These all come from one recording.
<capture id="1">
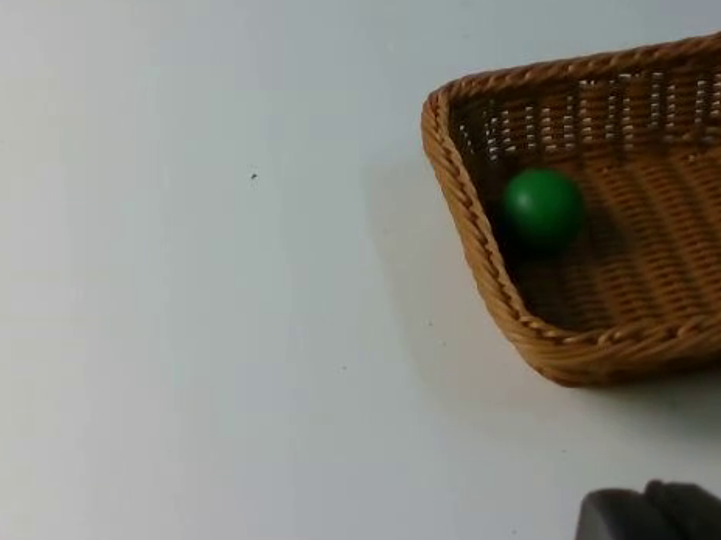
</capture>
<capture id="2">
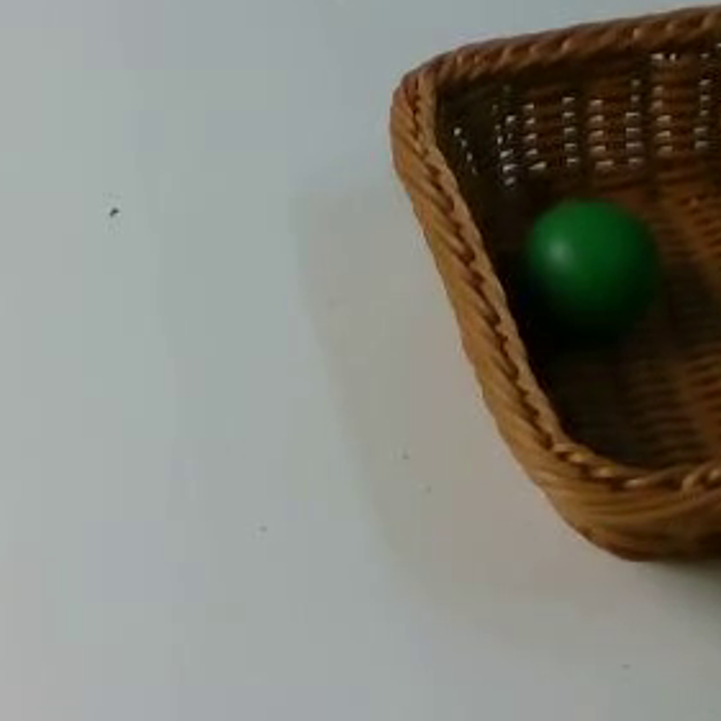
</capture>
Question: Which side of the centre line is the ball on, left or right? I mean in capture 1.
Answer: Right.

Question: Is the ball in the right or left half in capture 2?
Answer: Right.

